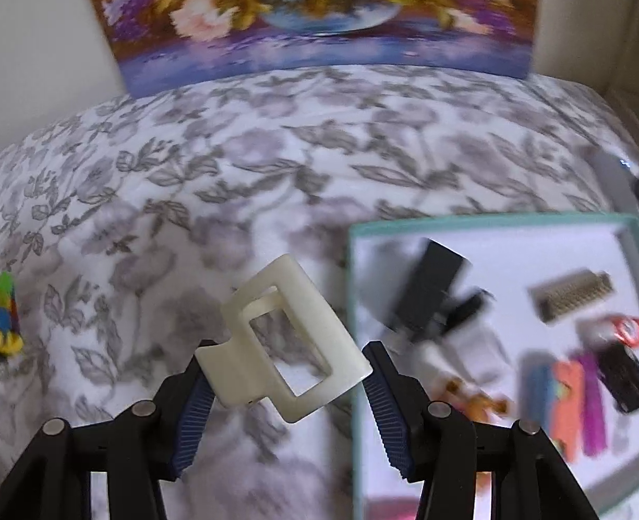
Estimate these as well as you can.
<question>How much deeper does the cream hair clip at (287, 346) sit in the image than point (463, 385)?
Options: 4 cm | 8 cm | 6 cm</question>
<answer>6 cm</answer>
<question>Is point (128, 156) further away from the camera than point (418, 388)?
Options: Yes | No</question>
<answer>Yes</answer>
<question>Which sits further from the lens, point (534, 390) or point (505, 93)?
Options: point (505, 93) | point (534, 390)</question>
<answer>point (505, 93)</answer>
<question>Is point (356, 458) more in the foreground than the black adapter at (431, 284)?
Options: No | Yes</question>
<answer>Yes</answer>
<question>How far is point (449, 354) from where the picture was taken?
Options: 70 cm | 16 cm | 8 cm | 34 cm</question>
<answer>16 cm</answer>
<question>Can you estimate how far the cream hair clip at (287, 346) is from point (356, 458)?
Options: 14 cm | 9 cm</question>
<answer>9 cm</answer>
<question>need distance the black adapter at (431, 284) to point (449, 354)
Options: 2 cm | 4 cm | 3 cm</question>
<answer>4 cm</answer>
